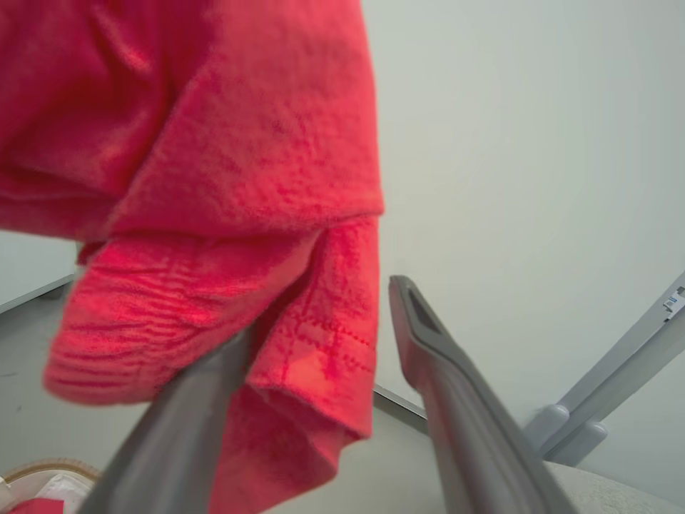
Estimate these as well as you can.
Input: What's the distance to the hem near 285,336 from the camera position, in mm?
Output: Looks like 92 mm.
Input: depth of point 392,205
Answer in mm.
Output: Roughly 590 mm.
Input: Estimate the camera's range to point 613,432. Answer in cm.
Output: 62.8 cm from the camera.
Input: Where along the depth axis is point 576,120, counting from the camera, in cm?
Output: Point 576,120 sits about 47.6 cm away.
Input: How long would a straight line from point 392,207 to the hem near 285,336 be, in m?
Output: They're about 0.519 m apart.
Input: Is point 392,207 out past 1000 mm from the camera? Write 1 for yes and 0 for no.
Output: 0
